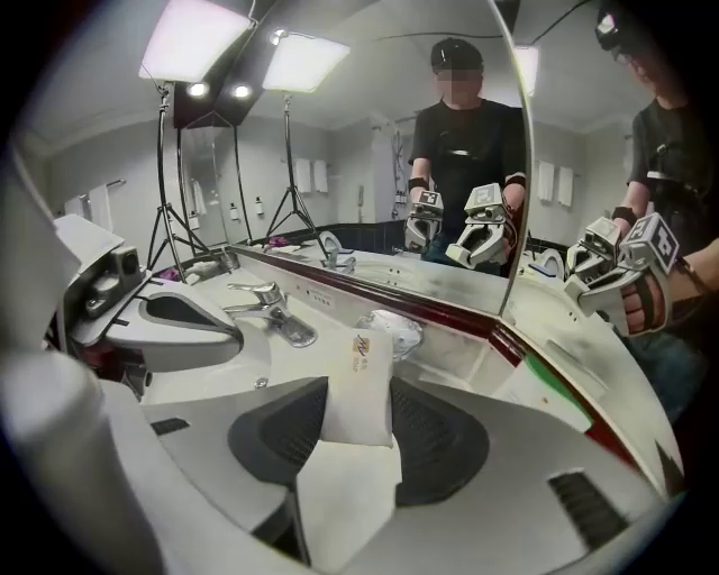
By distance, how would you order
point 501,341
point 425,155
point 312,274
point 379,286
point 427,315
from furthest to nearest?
point 425,155 > point 312,274 > point 379,286 > point 427,315 > point 501,341

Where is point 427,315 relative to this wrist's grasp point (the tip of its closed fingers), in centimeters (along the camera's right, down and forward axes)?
(10.5, -1.5, 13.9)

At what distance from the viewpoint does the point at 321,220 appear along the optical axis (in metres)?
1.957

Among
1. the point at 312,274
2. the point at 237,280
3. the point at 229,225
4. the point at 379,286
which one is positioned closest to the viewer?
the point at 379,286

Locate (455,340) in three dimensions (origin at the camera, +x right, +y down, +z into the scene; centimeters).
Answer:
(13.9, 7.7, 22.9)

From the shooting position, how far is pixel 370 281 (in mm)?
305

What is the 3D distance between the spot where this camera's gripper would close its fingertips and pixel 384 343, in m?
0.028

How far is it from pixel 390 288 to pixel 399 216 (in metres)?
2.304

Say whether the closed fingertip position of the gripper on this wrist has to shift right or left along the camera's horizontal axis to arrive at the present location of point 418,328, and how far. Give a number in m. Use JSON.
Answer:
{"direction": "right", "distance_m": 0.093}

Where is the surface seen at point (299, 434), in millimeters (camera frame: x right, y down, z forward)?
(-31, 70, 64)

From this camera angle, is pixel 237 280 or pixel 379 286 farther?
pixel 237 280

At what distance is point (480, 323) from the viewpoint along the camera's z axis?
198 millimetres

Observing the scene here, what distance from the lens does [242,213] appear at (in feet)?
4.161

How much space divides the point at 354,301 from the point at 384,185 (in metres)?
2.037

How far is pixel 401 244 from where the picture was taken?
8.387 ft

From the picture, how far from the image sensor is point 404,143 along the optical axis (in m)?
1.801

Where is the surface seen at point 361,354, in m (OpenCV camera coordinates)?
(-0.001, 0.041, 0.104)

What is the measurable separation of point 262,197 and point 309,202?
1.822 ft

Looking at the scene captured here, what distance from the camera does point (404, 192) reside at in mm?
2139

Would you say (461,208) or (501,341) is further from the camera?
(461,208)

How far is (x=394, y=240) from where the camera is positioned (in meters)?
2.381

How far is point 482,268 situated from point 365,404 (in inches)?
32.06

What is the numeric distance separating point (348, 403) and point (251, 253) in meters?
0.824

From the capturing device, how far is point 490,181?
1.665 feet

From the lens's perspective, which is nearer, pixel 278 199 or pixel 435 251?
pixel 435 251

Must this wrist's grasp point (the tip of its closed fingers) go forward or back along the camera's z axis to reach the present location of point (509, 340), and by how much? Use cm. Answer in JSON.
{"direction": "forward", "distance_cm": 5.4}

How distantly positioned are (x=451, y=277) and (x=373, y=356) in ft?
2.107
